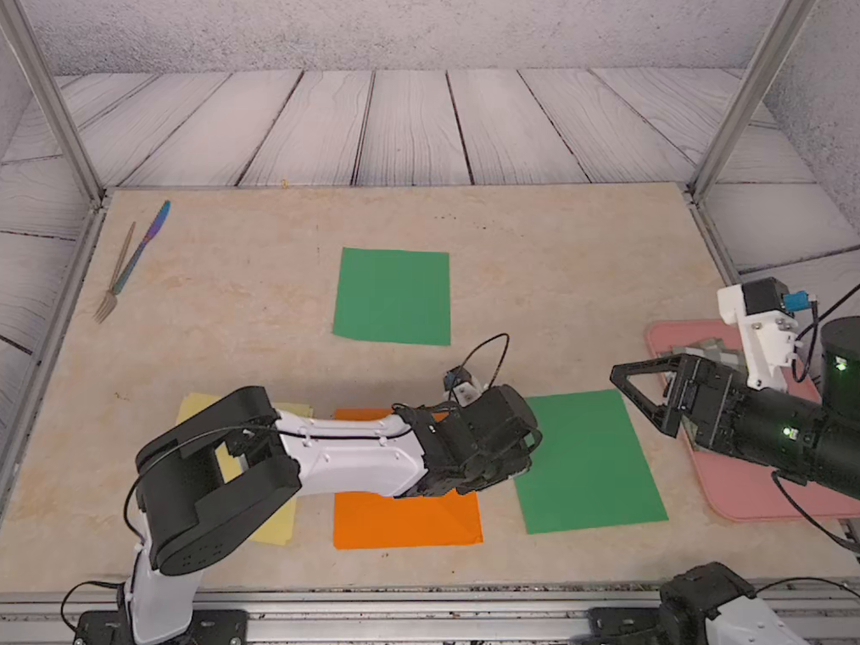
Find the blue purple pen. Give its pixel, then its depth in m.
(162, 214), 1.210 m
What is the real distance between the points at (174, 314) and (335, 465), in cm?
60.4
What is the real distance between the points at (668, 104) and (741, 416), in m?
0.781
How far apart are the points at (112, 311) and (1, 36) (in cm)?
45.8
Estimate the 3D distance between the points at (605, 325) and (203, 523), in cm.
76.7
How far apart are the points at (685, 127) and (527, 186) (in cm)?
29.8
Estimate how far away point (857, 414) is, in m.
0.416
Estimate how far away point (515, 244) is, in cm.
115.4
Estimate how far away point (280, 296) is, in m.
1.074
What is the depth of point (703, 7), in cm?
99.3
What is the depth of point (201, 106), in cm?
113.5
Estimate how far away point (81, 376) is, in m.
0.986
